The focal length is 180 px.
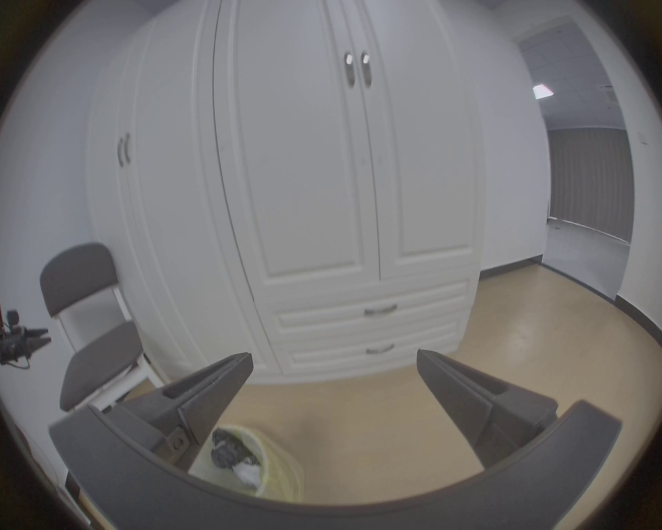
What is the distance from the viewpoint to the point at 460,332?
0.64 m

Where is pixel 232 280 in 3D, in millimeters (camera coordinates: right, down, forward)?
(-301, 46, 505)

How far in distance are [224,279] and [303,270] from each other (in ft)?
0.82

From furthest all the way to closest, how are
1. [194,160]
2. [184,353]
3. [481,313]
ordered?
[481,313] > [184,353] > [194,160]

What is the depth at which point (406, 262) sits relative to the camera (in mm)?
516

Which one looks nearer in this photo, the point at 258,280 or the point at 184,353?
the point at 258,280

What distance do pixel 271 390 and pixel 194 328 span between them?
1.370ft

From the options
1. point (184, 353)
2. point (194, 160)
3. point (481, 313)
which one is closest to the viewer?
point (194, 160)

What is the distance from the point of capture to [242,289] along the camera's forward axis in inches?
20.36

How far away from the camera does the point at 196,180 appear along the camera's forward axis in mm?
397

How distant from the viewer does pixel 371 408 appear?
54.7 centimetres

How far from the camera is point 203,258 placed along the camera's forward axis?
476 millimetres

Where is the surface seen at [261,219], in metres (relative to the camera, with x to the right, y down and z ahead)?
(-0.183, -0.120, 0.452)

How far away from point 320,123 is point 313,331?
0.61 meters

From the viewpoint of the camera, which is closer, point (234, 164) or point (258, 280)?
point (234, 164)

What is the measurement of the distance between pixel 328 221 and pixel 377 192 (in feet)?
0.49

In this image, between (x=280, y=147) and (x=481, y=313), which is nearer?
(x=280, y=147)

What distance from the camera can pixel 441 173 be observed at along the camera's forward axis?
42.8 centimetres

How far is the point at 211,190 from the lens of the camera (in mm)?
412

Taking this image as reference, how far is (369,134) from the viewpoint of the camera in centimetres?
38.9

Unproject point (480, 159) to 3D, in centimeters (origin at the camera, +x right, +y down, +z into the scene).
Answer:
(47.1, -33.2, 40.9)

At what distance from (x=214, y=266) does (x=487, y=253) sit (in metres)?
1.68

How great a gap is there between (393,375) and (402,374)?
0.133ft
